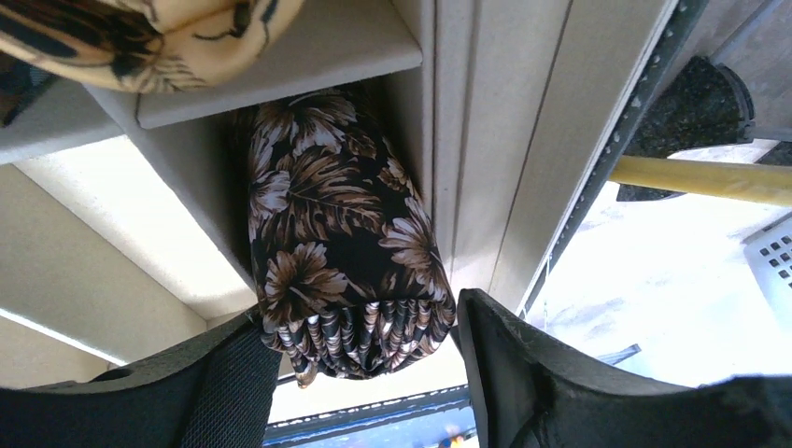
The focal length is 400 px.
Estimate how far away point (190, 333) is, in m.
0.201
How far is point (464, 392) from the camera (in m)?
0.633
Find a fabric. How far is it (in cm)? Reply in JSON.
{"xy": [359, 307], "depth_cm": 9.0}
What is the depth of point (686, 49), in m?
0.172
